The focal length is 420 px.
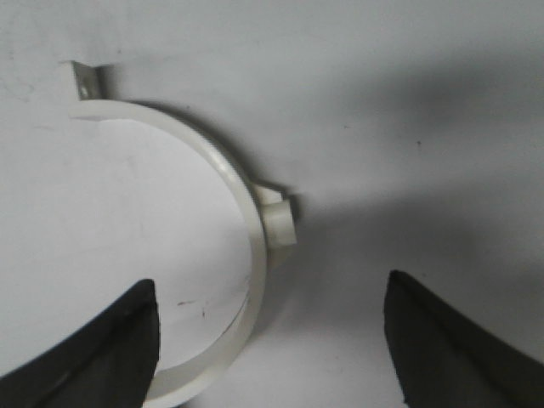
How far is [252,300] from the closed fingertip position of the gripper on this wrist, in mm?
59

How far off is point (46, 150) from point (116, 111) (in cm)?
4.9

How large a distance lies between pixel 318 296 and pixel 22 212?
14.3 cm

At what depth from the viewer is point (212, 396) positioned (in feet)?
0.662

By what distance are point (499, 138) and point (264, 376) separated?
0.153m

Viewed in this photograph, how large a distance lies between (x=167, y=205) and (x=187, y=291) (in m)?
0.042

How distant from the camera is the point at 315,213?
0.193m

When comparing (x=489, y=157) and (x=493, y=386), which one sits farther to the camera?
(x=489, y=157)

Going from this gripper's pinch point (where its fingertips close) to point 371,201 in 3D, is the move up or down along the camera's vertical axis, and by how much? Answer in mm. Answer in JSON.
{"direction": "up", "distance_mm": 29}

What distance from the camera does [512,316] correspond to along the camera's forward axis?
0.193 m

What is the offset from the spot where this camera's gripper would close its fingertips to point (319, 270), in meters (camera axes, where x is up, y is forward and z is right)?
(-0.004, 0.078, 0.020)

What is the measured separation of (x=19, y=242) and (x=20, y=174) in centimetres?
3.2

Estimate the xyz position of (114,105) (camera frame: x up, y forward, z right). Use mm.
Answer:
(36, 170, -62)

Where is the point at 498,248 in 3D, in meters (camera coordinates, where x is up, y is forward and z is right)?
(-0.025, 0.191, 0.104)

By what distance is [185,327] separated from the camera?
0.652ft

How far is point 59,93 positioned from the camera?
0.192m

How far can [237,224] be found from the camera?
0.194 m

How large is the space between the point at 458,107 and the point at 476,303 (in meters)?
0.089

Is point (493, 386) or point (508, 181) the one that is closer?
point (493, 386)

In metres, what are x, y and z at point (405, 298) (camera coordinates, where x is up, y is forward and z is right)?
(-0.025, 0.099, 0.032)

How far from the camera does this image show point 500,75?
184 mm

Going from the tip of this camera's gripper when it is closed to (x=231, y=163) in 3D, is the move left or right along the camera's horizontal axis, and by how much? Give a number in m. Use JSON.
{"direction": "left", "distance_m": 0.018}

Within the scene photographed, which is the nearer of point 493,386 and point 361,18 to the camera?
point 493,386

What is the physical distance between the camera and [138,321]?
0.315 ft

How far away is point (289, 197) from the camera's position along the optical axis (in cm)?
19.2
